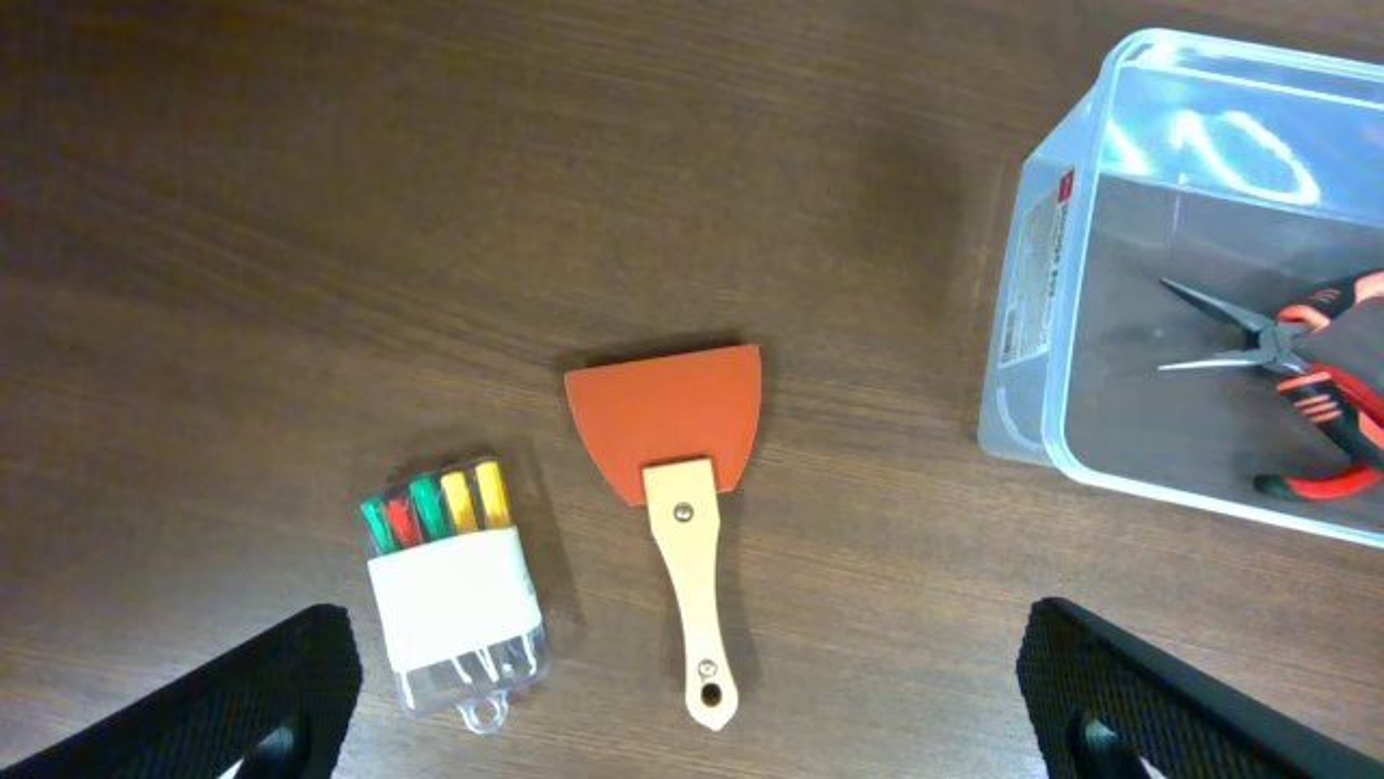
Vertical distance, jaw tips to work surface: 0.27 m.
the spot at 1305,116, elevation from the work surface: 0.08 m.
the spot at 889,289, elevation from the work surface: 0.00 m.
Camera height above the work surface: 0.36 m.
